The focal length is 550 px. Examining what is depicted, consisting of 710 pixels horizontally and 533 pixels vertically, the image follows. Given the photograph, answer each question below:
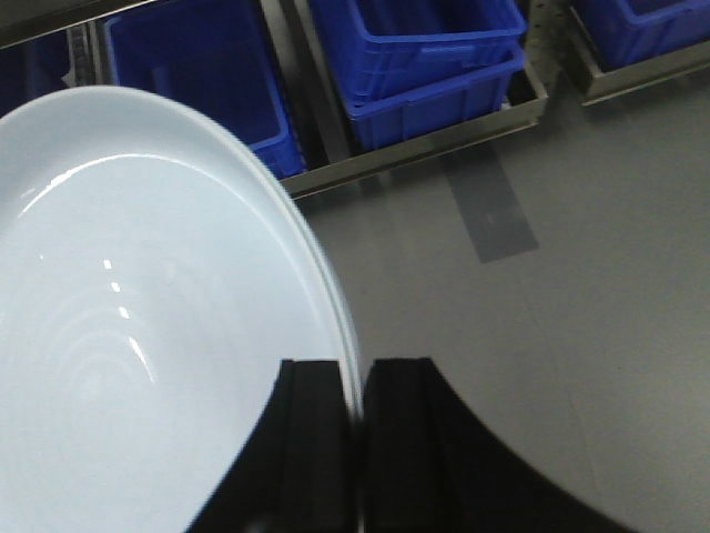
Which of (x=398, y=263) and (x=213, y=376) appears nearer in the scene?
(x=213, y=376)

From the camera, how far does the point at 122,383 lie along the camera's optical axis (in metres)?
0.17

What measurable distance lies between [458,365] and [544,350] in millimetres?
182

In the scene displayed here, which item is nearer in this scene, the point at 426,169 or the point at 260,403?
the point at 260,403

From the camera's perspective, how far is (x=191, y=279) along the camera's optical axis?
6.36 inches

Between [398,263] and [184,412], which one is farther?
[398,263]

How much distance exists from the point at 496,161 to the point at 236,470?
4.377 feet

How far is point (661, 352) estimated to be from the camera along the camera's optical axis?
1.14 m

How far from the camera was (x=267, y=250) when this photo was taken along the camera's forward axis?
15.2 centimetres

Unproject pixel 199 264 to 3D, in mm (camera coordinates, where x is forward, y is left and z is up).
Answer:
(161, 46, -5)

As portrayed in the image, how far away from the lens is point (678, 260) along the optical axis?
120.6 cm

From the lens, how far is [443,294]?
1.24m

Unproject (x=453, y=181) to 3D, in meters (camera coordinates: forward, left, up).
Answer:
(1.332, -0.238, 0.164)

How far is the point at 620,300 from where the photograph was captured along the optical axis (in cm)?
118.9

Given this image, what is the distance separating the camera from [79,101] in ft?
0.54

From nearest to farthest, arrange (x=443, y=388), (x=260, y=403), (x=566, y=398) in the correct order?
(x=443, y=388), (x=260, y=403), (x=566, y=398)

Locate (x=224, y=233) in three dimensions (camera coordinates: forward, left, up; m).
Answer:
(0.158, 0.037, 0.004)

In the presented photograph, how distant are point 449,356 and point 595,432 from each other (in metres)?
0.32

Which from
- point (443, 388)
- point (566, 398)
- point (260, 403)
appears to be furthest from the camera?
point (566, 398)

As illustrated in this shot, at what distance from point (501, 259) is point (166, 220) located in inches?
45.91

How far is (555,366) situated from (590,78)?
0.66 meters

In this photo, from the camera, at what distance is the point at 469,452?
8.3 centimetres

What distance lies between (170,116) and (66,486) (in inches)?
4.48
